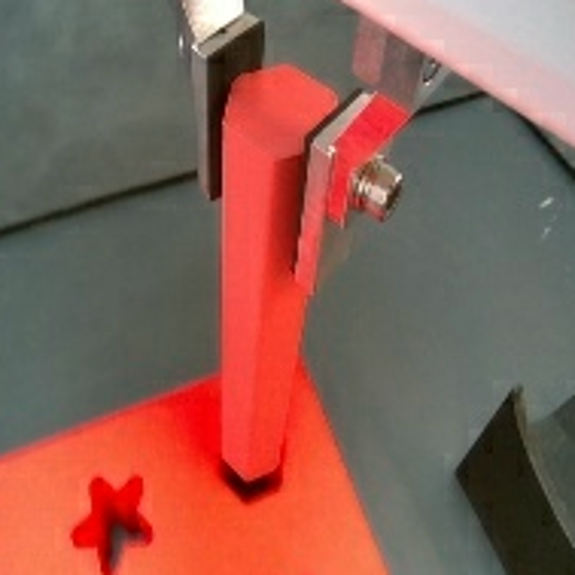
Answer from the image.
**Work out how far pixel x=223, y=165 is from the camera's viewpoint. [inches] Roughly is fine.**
5 in

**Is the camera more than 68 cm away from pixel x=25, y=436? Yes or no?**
no

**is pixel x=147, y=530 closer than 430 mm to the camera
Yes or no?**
yes

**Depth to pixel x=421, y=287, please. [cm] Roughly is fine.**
38 cm

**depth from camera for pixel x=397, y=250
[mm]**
394 mm

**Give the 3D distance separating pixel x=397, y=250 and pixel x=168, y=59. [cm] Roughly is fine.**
22 cm

